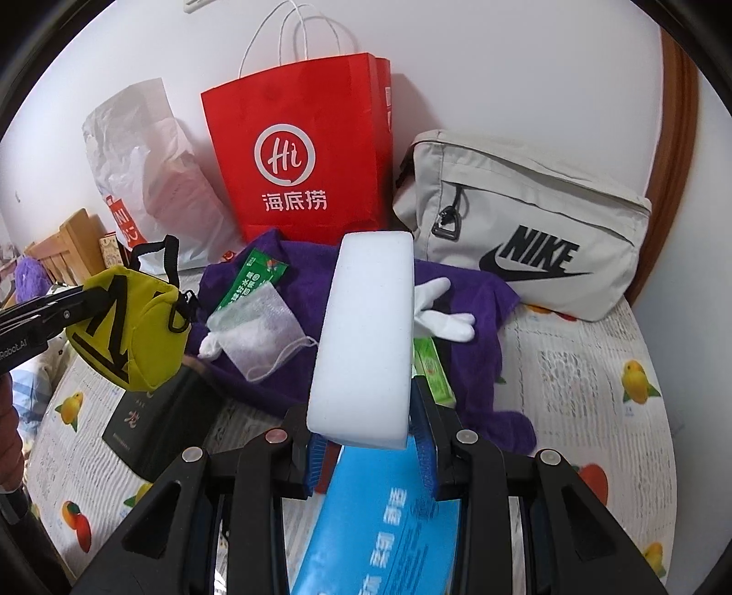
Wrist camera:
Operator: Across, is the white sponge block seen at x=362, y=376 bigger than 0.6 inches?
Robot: Yes
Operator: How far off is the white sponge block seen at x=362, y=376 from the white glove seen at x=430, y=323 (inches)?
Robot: 8.0
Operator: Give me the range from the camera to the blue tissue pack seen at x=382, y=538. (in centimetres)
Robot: 12.1
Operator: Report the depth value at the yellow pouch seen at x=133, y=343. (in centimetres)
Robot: 11.3
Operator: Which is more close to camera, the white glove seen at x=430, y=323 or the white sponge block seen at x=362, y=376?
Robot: white sponge block
